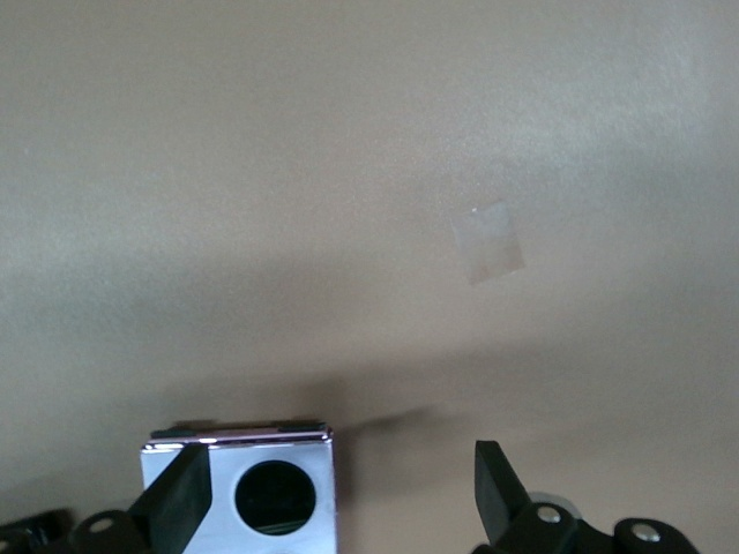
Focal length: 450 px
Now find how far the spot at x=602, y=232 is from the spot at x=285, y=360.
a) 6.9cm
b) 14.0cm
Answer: b) 14.0cm
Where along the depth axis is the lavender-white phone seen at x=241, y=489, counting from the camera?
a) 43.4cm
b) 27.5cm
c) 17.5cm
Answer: c) 17.5cm
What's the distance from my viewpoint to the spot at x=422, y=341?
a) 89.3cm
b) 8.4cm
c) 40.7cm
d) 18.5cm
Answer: d) 18.5cm
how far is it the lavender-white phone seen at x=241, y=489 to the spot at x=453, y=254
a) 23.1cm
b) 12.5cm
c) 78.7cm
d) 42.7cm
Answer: b) 12.5cm
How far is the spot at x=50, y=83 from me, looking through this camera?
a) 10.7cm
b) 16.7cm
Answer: b) 16.7cm
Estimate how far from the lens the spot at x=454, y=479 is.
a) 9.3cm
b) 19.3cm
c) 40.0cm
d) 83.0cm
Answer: b) 19.3cm
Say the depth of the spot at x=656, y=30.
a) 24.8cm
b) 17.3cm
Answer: b) 17.3cm
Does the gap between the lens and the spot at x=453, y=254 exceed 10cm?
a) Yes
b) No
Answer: a) Yes
